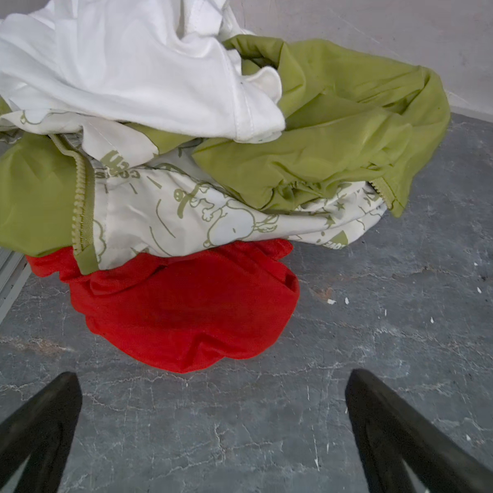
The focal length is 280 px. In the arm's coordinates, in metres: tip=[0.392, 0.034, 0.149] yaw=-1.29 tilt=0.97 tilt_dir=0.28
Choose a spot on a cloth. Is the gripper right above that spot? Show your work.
Cloth: pixel (187, 311)
Where the gripper would land: (210, 396)
Error right in the image ≈ -0.015 m
Error up in the image ≈ 0.044 m
Image right, in the arm's axes = (cos(yaw), sin(yaw)) = (cos(-1.29), sin(-1.29)) = (0.277, -0.961)
Image up, in the arm's axes = (-sin(yaw), cos(yaw)) = (0.961, 0.277)
Move = error right × image right + error up × image up = -0.015 × (0.277, -0.961) + 0.044 × (0.961, 0.277) = (0.038, 0.027) m
Goal = tip + move = (0.392, 0.034) + (0.038, 0.027) = (0.430, 0.061) m
Length of the move = √(0.038² + 0.027²) = 0.047 m
Lined up (within 0.02 m)? 0.047 ≥ 0.02, so no
